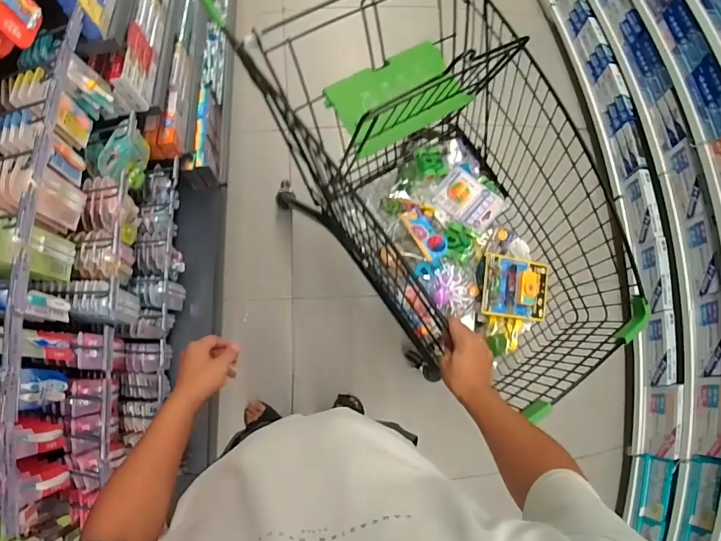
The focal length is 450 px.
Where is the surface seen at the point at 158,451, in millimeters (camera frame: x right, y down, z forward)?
(-205, 199, 423)

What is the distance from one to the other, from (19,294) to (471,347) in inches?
23.79

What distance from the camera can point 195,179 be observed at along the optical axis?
132.4 cm

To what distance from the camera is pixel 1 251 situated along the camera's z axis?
1.580 feet

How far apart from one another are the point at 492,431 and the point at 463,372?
9.9cm

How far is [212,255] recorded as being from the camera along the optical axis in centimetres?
134.0

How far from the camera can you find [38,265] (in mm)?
600

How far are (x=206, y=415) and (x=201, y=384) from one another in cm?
75.1

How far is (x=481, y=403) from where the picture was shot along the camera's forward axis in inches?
22.00

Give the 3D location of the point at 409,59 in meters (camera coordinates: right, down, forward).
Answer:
(0.118, -0.415, 0.840)

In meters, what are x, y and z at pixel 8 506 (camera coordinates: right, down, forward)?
(-0.411, 0.313, 0.378)

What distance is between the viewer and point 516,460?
47.2cm

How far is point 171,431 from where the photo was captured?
0.458 metres

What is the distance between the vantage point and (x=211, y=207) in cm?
134.3

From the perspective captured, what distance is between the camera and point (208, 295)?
1.295 metres

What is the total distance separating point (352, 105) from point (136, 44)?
486mm
